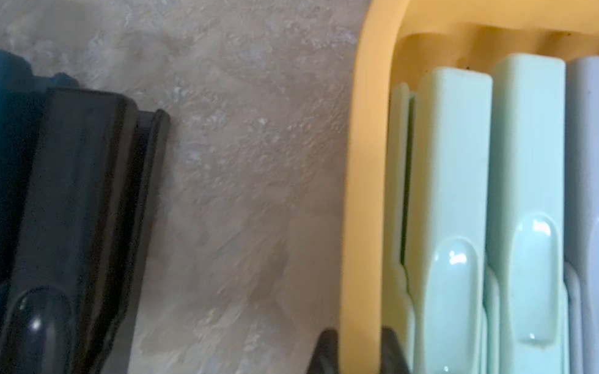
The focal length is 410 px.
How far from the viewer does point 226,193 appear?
152 mm

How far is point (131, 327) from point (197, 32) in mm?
95

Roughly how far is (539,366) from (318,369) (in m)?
0.075

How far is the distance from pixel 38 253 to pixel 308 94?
89mm

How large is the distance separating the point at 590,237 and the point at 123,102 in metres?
0.142

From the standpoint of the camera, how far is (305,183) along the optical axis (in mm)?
153

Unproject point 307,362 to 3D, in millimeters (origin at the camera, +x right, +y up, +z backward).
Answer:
(4, -54, -152)

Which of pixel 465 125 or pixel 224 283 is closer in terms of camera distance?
pixel 465 125

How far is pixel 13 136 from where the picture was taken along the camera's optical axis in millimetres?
127

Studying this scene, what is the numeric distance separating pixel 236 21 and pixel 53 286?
0.095 meters

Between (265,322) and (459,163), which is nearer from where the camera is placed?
(459,163)

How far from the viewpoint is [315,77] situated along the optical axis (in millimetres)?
153

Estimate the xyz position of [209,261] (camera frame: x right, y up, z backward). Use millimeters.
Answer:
(-29, -22, -152)

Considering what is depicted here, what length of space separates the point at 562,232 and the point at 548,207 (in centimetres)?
1.2

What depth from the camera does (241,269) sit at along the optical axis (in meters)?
0.152

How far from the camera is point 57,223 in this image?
11.9 centimetres

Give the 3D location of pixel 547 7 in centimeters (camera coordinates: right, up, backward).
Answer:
(8.2, 5.5, -11.8)

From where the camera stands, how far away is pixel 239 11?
153 millimetres

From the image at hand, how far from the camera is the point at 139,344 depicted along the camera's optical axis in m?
0.151

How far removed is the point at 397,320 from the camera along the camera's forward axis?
0.121 metres

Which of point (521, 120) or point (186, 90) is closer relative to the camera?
point (521, 120)
